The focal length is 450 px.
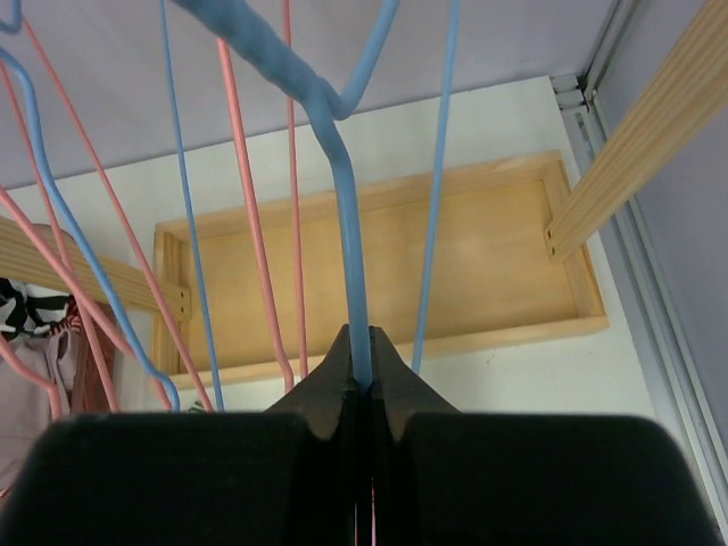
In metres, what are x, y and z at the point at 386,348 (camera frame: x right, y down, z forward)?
(0.005, 0.019, 0.118)

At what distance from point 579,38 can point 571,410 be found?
506mm

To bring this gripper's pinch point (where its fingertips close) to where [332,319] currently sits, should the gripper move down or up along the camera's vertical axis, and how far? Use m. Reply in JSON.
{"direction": "down", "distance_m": 0.037}

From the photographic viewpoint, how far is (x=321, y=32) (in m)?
0.550

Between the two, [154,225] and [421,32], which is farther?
[154,225]

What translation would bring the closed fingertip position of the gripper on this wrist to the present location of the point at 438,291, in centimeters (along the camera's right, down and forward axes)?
(9.5, -0.1, 44.6)

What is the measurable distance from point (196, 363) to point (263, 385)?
10.3 centimetres

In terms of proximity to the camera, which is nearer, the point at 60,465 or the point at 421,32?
the point at 60,465

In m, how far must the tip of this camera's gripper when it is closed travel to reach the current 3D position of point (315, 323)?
0.466

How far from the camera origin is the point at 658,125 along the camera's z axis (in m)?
0.294

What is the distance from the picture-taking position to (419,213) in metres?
0.633

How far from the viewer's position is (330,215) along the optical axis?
64.7cm

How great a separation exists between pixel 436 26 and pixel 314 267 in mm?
354

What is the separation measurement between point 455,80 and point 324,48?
208 millimetres

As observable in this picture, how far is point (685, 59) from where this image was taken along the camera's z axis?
25.8 centimetres

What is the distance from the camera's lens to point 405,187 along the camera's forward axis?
601 millimetres

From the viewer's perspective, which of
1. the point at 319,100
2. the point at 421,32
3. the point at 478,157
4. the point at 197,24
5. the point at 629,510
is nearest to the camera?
the point at 629,510

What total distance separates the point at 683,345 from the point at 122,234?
81.8 cm

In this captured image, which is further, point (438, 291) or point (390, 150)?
point (390, 150)

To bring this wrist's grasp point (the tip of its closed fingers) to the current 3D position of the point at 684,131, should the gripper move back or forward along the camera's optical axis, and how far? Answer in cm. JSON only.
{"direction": "forward", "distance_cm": 12.6}

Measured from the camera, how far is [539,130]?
64.9 centimetres

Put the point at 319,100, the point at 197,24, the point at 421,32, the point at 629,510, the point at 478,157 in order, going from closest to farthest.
the point at 629,510, the point at 319,100, the point at 197,24, the point at 421,32, the point at 478,157

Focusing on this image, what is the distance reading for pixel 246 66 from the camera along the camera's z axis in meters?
0.584

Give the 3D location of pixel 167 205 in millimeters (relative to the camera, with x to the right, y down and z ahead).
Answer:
(-320, -116, 706)

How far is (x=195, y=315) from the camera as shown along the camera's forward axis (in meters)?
0.638

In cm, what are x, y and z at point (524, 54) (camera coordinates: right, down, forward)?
(22.5, -32.1, 63.4)

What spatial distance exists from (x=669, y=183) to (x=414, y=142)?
34.2 centimetres
